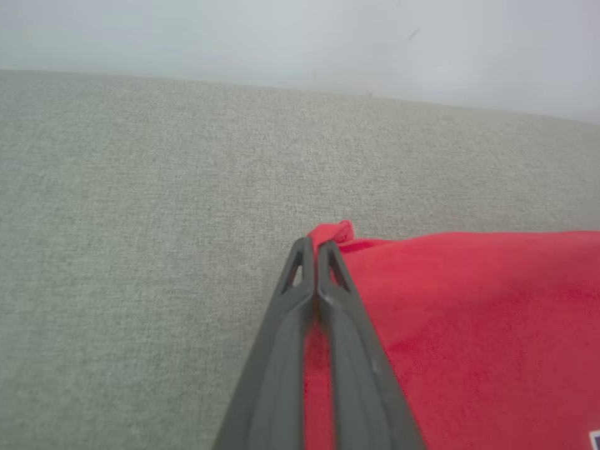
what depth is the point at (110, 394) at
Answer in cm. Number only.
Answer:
11.3
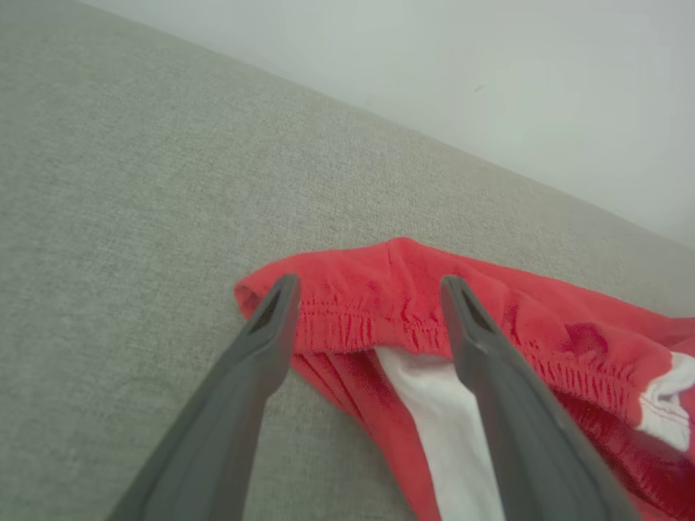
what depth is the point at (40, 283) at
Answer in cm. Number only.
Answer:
13.4
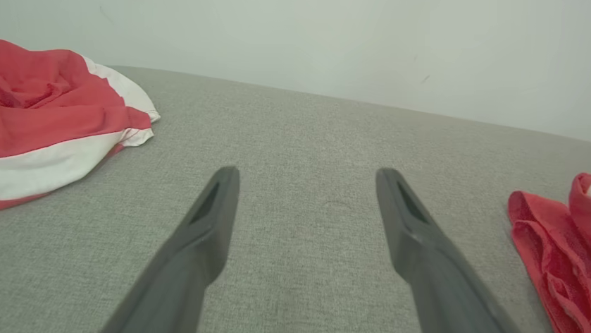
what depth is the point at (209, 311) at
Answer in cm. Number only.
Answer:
18.8
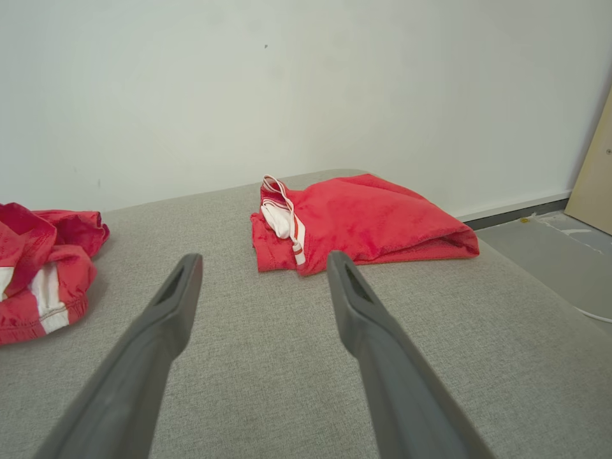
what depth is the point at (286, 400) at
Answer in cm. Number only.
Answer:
19.8
